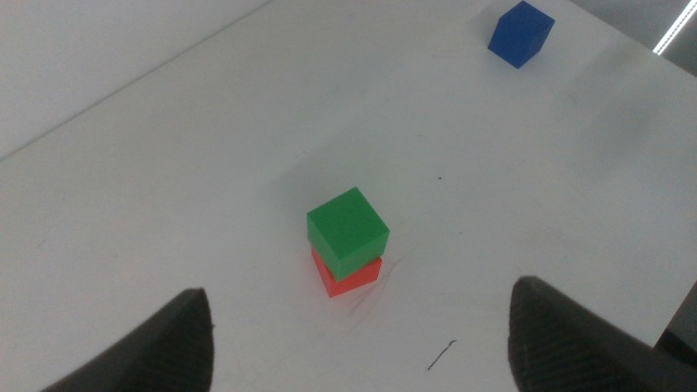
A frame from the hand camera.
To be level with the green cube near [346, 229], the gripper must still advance 27.5 cm.
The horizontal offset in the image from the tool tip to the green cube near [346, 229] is 0.5 cm left.
